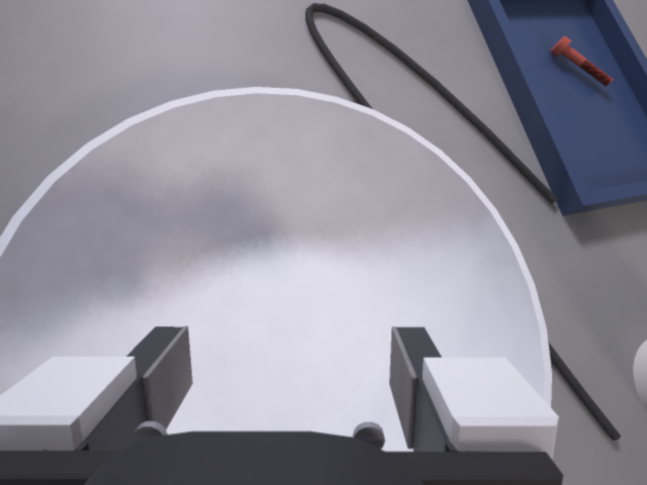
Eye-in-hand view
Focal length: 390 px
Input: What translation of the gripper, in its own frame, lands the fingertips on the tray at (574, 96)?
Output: I'd say 17.1 cm to the right, 9.6 cm up and 15.9 cm forward.
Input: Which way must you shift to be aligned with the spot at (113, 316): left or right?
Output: The spot at (113, 316)? left.
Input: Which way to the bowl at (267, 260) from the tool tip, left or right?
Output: Easy: left.
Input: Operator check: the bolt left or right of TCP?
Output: For the bolt, it's right.
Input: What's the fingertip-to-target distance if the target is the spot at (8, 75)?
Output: About 19.1 cm from the spot at (8, 75).
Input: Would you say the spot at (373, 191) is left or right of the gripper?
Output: Confirmed: right.
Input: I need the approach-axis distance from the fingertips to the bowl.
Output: Something like 6.3 cm.
